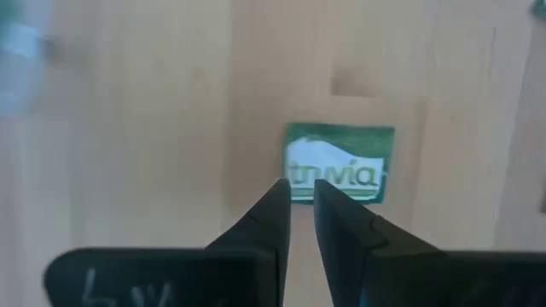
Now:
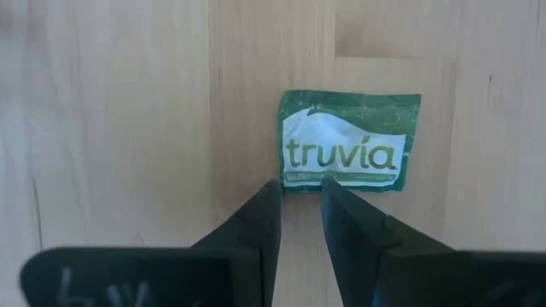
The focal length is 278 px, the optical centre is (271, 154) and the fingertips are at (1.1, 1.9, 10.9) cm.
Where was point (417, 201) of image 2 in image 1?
[395, 211]
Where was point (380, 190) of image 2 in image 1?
[364, 203]
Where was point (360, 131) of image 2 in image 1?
[348, 155]
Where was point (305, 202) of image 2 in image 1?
[304, 212]
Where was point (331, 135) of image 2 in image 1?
[325, 158]
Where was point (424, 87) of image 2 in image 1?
[399, 121]
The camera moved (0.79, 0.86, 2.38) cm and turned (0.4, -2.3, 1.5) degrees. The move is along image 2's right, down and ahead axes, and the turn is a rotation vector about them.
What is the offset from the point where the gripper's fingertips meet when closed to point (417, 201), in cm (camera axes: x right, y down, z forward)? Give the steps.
Same point in image 1: (395, 211)
Lens distortion: small
Without the rotation = (395, 211) rotated by (-0.4, 2.3, -1.5) degrees = (410, 211)
Parallax in y = 211 − 201 = 10 px
Pixels from centre = 211 − 154 = 57 px
Depth = (focal length × move down − pixels from centre × move ahead) ÷ parallax = (278 × 0.86 − 57 × 2.38) ÷ 10 = (239.08 − 135.66) ÷ 10 = 103.42 ÷ 10 = 10.3 cm
Right of the camera = (x − centre x) × depth ÷ focal length = (417 − 271) × 10.3 ÷ 278 = 5.4 cm
Down from the camera = (y − centre y) × depth ÷ focal length = (201 − 154) × 10.3 ÷ 278 = 1.7 cm
Offset = (right, down, depth) − fingertips = (5.4, 1.7, 10.3) − (1.1, 1.9, 10.9) = (4.3, -0.2, -0.6) cm
Between the fingers? maybe
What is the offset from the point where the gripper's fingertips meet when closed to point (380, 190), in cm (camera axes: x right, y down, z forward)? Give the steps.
Same point in image 1: (364, 203)
Lens distortion: small
Without the rotation = (364, 203) rotated by (-0.4, 2.3, -1.5) degrees = (378, 203)
Parallax in y = 203 − 190 = 13 px
Pixels from centre = 203 − 154 = 49 px
Depth = (focal length × move down − pixels from centre × move ahead) ÷ parallax = (278 × 0.86 − 49 × 2.38) ÷ 13 = (239.08 − 116.62) ÷ 13 = 122.46 ÷ 13 = 9.4 cm
Right of the camera = (x − centre x) × depth ÷ focal length = (380 − 271) × 9.4 ÷ 278 = 3.7 cm
Down from the camera = (y − centre y) × depth ÷ focal length = (190 − 154) × 9.4 ÷ 278 = 1.2 cm
Offset = (right, down, depth) − fingertips = (3.7, 1.2, 9.4) − (1.1, 1.9, 10.9) = (2.6, -0.7, -1.5) cm
Between the fingers? maybe
